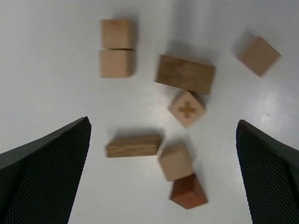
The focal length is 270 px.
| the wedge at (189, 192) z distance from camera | 12 inches |
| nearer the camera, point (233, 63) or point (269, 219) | Point (269, 219) |
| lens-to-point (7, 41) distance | 13 inches |
